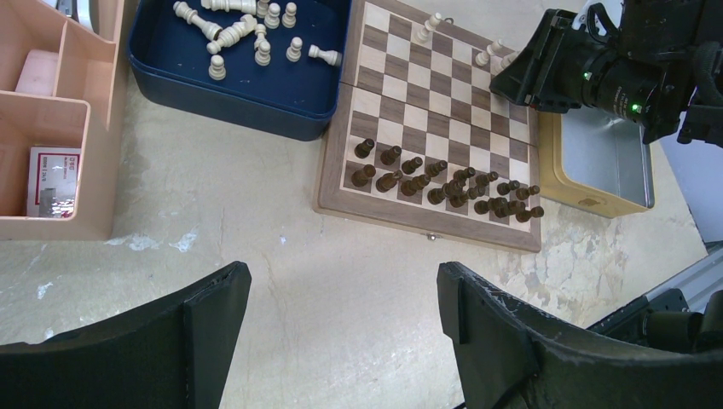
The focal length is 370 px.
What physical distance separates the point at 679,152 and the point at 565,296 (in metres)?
0.432

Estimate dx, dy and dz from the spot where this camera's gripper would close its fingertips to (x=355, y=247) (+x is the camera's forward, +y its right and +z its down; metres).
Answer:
(0.244, -0.004, 0.017)

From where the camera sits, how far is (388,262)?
0.403 meters

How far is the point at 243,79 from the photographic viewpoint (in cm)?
38.5

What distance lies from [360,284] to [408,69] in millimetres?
260

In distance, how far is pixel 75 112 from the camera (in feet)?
0.848

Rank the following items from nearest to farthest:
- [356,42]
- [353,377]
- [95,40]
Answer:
[95,40], [353,377], [356,42]

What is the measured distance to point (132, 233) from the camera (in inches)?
12.53

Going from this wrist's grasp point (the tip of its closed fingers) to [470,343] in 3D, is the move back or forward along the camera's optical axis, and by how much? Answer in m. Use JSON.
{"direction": "back", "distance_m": 0.034}

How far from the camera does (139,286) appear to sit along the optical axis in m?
0.311

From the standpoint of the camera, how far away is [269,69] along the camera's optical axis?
39.9 centimetres

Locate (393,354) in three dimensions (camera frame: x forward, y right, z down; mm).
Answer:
(382, 28, 153)

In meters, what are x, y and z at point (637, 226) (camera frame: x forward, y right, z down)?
(0.578, 0.431, 0.029)

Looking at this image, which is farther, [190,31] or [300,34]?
[300,34]

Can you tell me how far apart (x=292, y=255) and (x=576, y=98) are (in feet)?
1.080

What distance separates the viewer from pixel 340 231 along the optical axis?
15.37 inches

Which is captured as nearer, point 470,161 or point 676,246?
point 470,161

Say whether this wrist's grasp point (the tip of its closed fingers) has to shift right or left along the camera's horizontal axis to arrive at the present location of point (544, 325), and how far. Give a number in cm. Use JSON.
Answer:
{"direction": "right", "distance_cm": 4.8}

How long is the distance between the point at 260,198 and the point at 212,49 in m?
0.160

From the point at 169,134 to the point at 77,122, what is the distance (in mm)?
83

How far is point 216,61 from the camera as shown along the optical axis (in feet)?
1.156

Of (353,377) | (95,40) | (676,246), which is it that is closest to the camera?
(95,40)

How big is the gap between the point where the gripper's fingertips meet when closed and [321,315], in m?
0.233

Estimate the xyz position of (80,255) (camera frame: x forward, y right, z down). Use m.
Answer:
(0.300, -0.237, 0.039)

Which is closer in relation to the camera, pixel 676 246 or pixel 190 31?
pixel 190 31

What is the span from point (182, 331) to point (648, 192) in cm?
62.4

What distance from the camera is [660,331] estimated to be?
1.598 ft
